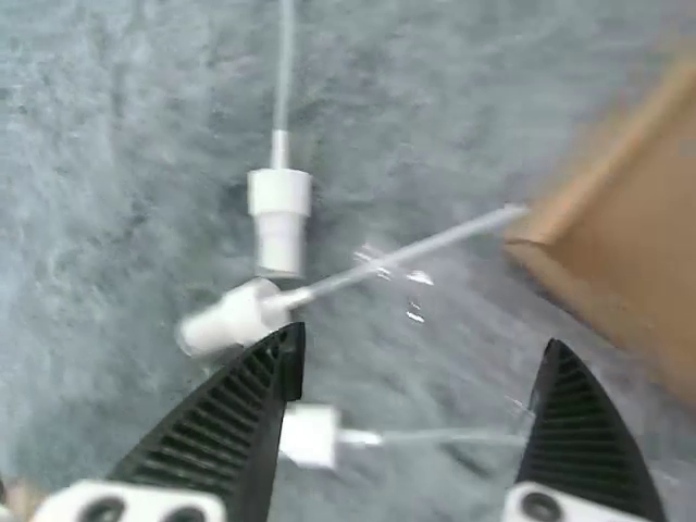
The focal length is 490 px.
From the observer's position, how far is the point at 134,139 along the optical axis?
209 millimetres

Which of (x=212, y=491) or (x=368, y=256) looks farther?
(x=368, y=256)

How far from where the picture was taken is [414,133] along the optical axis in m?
0.199

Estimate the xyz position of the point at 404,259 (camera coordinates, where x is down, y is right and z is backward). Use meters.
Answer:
(-0.001, 0.019, -0.202)

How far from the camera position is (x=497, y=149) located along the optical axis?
0.196m

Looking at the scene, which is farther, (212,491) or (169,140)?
(169,140)

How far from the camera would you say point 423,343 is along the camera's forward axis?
203 millimetres

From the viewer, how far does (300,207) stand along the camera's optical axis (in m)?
0.192

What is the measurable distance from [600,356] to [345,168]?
127 mm

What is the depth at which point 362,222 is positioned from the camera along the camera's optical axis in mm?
203

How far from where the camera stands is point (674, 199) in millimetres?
192

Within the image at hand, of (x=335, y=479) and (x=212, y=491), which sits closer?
(x=212, y=491)

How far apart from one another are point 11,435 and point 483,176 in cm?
23.4

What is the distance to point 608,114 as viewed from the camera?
190mm

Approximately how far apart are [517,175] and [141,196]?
0.156 meters

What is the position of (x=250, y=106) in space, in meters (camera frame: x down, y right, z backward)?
(-0.065, -0.044, -0.204)

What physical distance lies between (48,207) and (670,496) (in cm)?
28.4

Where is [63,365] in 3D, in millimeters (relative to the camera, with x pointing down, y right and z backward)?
(45, -128, -214)

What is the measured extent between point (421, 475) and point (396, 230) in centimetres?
10.3

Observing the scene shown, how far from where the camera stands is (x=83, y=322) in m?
0.213

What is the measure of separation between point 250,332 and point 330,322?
1.29 inches
